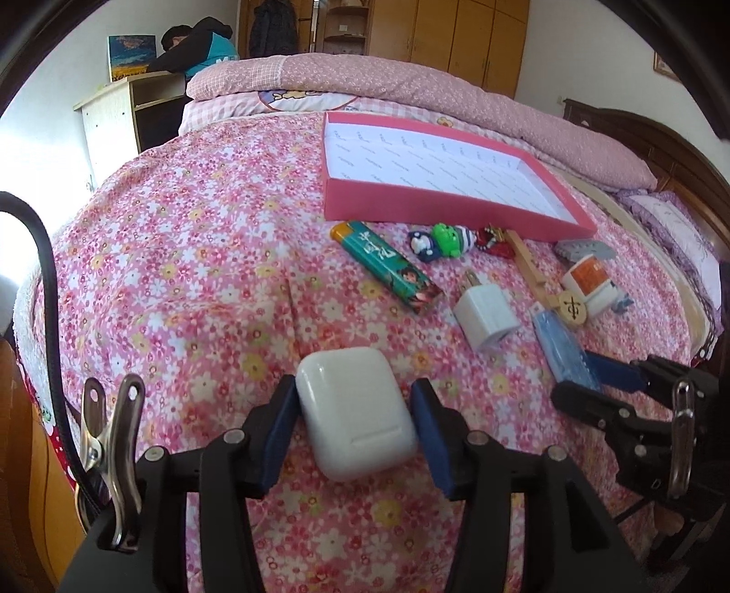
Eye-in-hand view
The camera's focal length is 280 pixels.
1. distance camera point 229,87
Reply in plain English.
Relative to the camera, point 229,87 sits at a depth of 21.1 inches.
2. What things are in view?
A white case in a gripper, a pink box, a green tube-like packet, small colourful figures, a white charger plug, a wooden piece, a second gripper and a bed with a floral cover.
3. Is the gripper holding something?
Yes, a white rounded case.
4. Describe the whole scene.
A gripper holds a white rounded case above a bed with a pink floral cover. An open pink box with a white interior sits behind a row of small objects, and a second gripper is at the right holding something light blue. Wooden cabinets and a small desk are in the background.
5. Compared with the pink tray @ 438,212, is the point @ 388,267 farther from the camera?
no
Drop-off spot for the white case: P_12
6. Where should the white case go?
P_12
